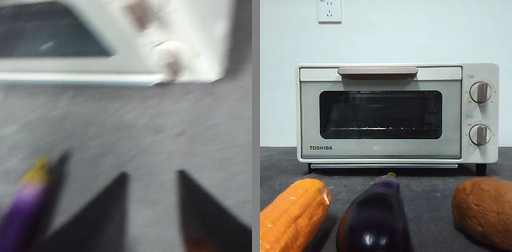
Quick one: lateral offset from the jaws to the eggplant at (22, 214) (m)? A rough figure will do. It's 0.13 meters left.
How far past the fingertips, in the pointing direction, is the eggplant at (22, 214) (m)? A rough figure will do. Approximately 0.17 meters.
